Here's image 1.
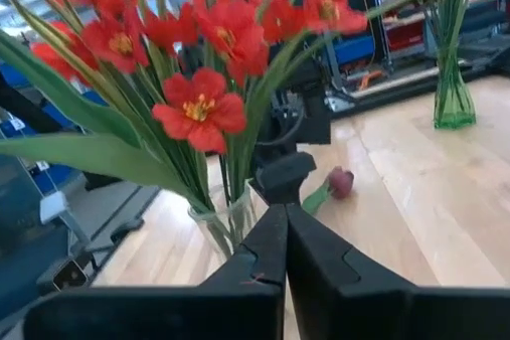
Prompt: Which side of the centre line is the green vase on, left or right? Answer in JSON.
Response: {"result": "right"}

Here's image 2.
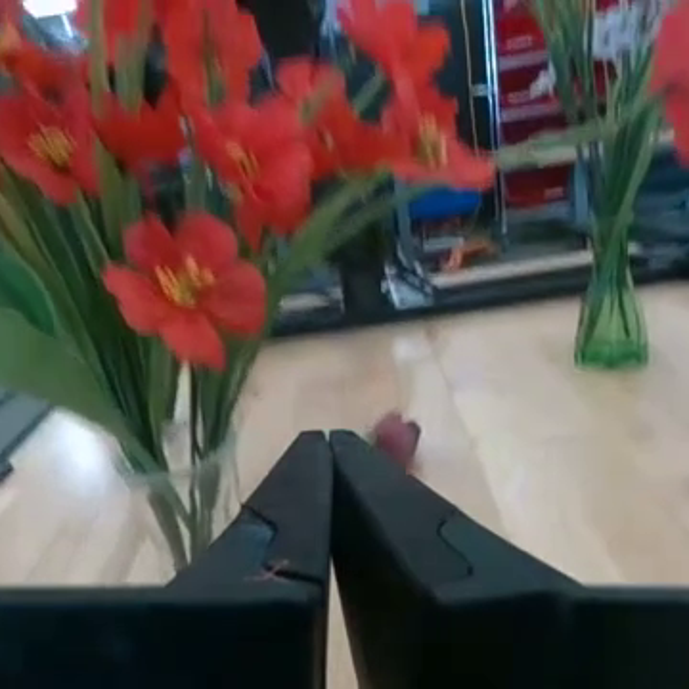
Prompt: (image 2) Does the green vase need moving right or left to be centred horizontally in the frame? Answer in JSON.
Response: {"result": "left"}

